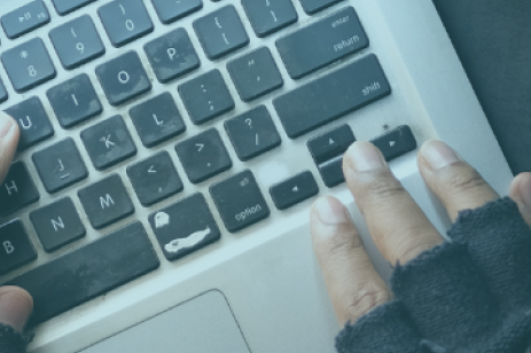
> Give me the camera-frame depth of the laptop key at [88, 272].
About 41.4cm.
